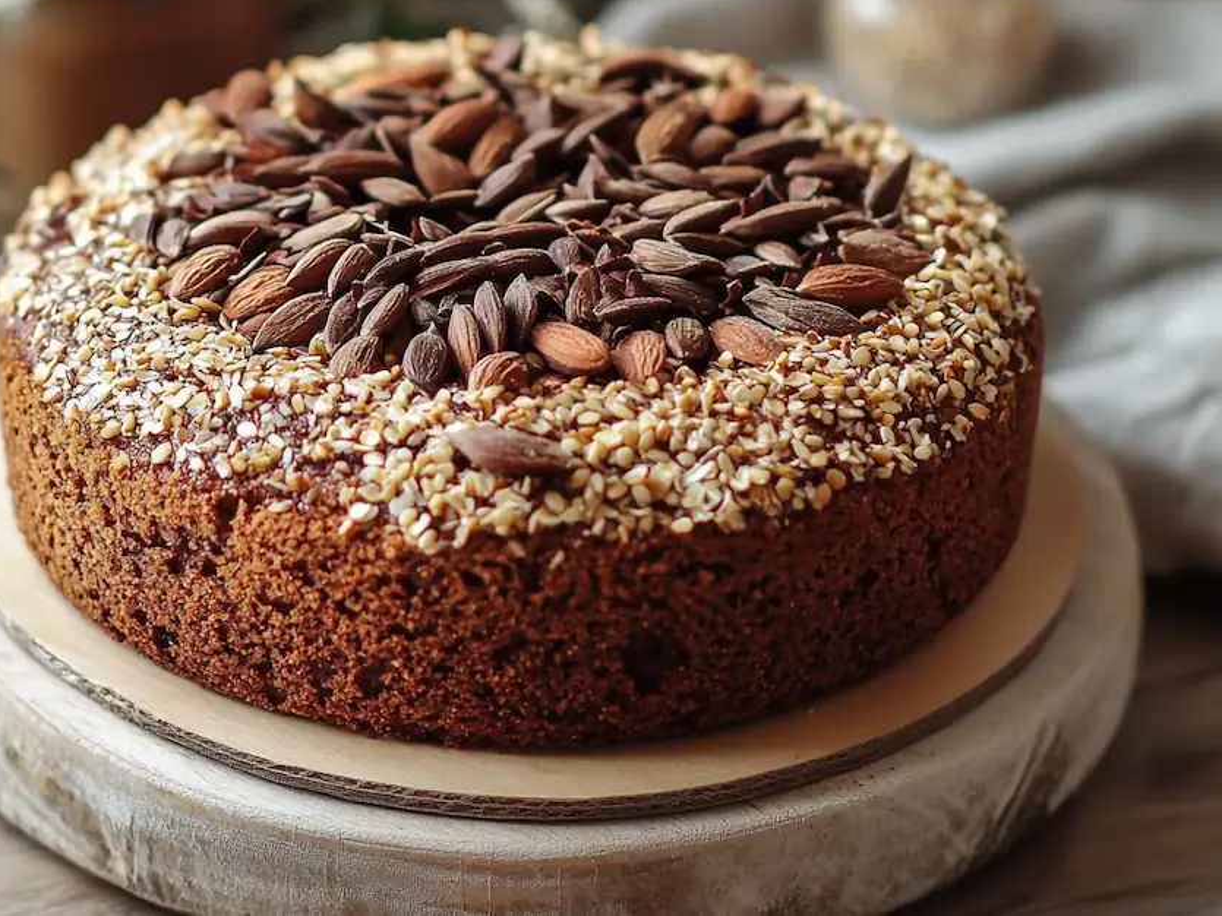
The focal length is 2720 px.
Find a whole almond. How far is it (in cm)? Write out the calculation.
Position in the image: (508, 451)
Edge pixels: (447, 436), (571, 466)
Span in the image = √((571 - 447)² + (466 - 436)²) = 128 px
Real span ≈ 2.4 cm
Depth = focal length × real span / span in the image = 2720 × 2.4 / 128 = 51.0 cm
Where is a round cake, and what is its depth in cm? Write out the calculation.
Position in the image: (520, 391)
Edge pixels: (0, 376), (1032, 398)
Span in the image = √((1032 - 0)² + (398 - 376)²) = 1032 px
Real span ≈ 20.2 cm
Depth = focal length × real span / span in the image = 2720 × 20.2 / 1032 = 53.2 cm
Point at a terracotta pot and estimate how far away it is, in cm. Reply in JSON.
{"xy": [106, 63], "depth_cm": 73.4}
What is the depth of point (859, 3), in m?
0.749
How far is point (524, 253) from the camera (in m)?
0.544
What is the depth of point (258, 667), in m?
0.525
